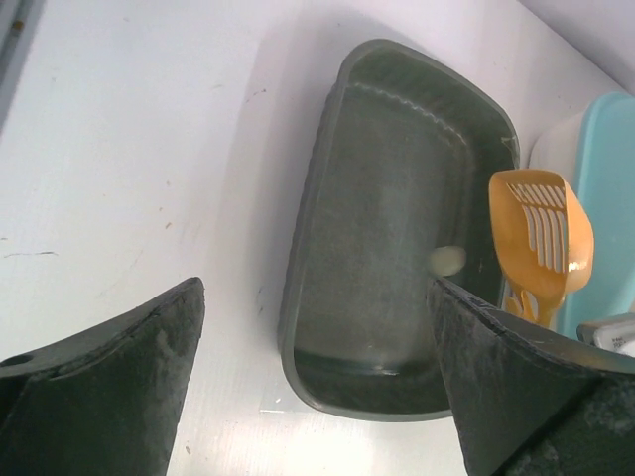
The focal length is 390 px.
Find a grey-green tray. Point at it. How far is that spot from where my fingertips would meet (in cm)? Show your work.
Where the fingertips would meet: at (314, 286), depth ~ 14.9 cm
Grey-green tray: at (413, 141), depth ~ 45.5 cm
Forward = object depth - fingertip depth = 45.5 - 14.9 = 30.6 cm
Right of the fingertips ~ 11.2 cm
Down from the fingertips ~ -13.4 cm
Straight-line distance = sqrt(forward**2 + right**2 + down**2) = sqrt(30.6**2 + 11.2**2 + (-13.4)**2) = 35.2 cm
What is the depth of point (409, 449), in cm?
44.6
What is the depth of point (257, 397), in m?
0.36
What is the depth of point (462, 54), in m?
0.50
